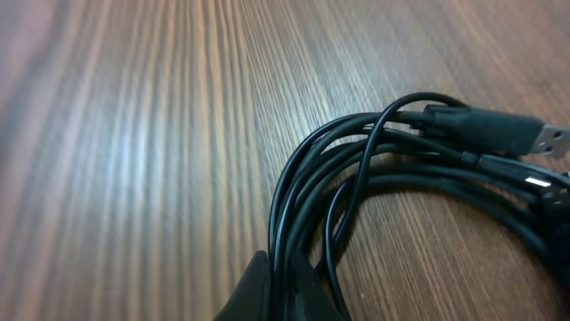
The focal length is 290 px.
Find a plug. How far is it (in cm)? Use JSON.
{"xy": [513, 134], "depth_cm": 10.9}
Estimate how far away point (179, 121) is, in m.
0.148
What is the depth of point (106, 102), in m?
0.158
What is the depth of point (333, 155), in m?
0.122
